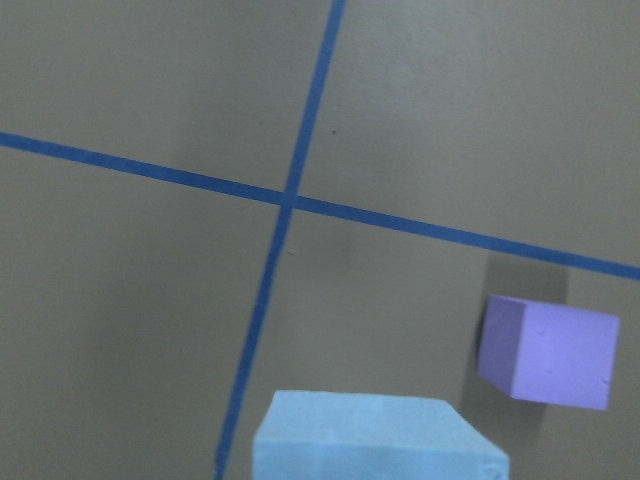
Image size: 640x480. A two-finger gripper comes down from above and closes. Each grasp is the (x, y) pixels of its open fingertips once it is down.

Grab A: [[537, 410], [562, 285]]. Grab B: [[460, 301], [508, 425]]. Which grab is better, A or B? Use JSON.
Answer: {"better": "A", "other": "slips"}

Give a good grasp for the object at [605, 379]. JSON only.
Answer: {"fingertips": [[538, 410], [540, 281]]}

